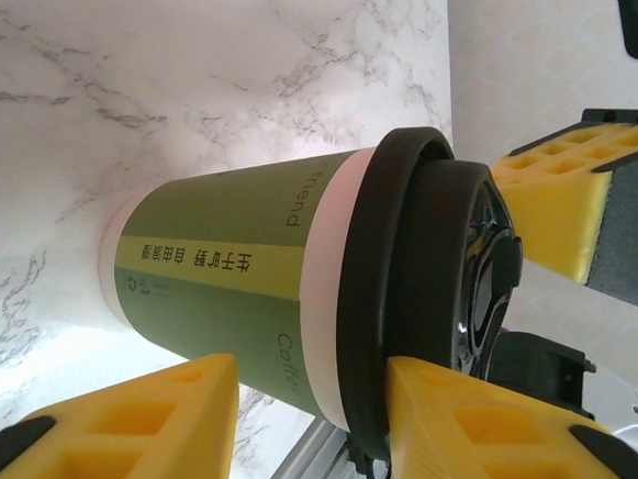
- between the point at x=555, y=24 and the point at x=413, y=450 which is further from camera
Options: the point at x=413, y=450 | the point at x=555, y=24
- the point at x=555, y=24
- Along the viewing direction, how far away is the point at x=112, y=153?
Options: 15.4 centimeters | 40.5 centimeters | 24.9 centimeters
- 15.4 centimeters
- Any idea how far the point at x=591, y=168 is from the point at x=112, y=153?
Options: 15.8 centimeters | 5.4 centimeters | 3.1 centimeters | 9.2 centimeters
- 15.8 centimeters
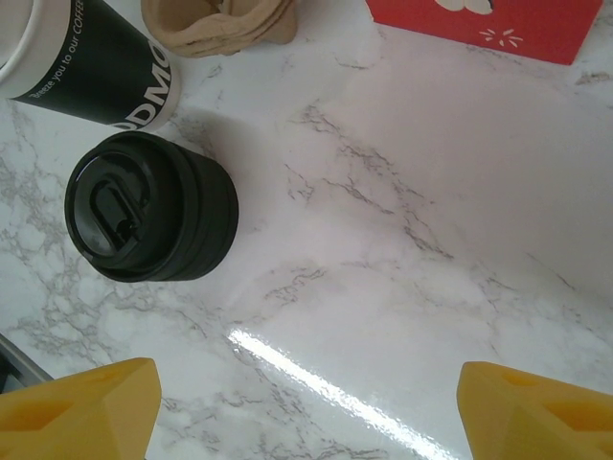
- between the point at x=294, y=61 and the point at x=440, y=195 which is further from camera
Options: the point at x=440, y=195 | the point at x=294, y=61
- the point at x=294, y=61
- Along the viewing direction, how far away is the point at x=592, y=302?
Options: 4.8 centimeters | 16.9 centimeters | 11.1 centimeters | 7.3 centimeters
- 16.9 centimeters
- Any idea how far the point at x=344, y=331 is from the point at x=294, y=61?
Options: 17.1 centimeters | 9.6 centimeters
- 17.1 centimeters
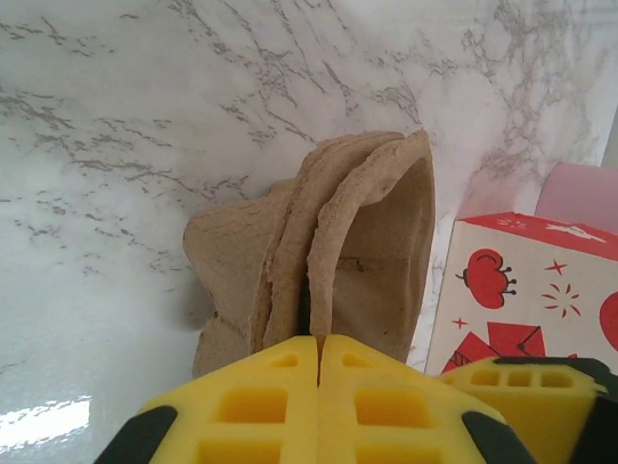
- between the point at x=350, y=410 and the point at x=385, y=200 which is further from camera
Options: the point at x=350, y=410 | the point at x=385, y=200
- the point at x=385, y=200
- Along the viewing direction, how far away is the point at x=160, y=54?
Options: 5.9 centimeters | 12.7 centimeters | 2.8 centimeters | 27.3 centimeters
- 12.7 centimeters
- Any idea how far the point at x=385, y=200 is from the point at x=487, y=296?
Options: 75.5 centimeters | 16.2 centimeters | 34.9 centimeters | 163.3 centimeters
- 16.2 centimeters
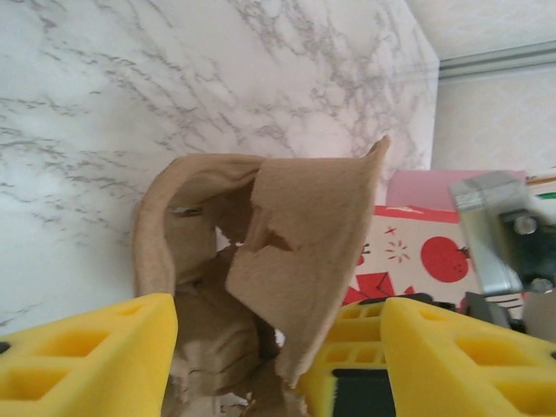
- between the point at x=479, y=208 and the point at x=119, y=298 which is further from camera
Options: the point at x=479, y=208 | the point at x=119, y=298
- the point at x=119, y=298
- Along the viewing direction, how far away is the point at x=203, y=15?
Options: 35.8 centimeters | 11.5 centimeters | 20.3 centimeters
- 20.3 centimeters
- Any idea how far the point at x=203, y=15 is from the point at x=336, y=102?
Options: 32.5 centimeters | 61.3 centimeters | 17.3 centimeters | 9.2 centimeters
- 17.3 centimeters
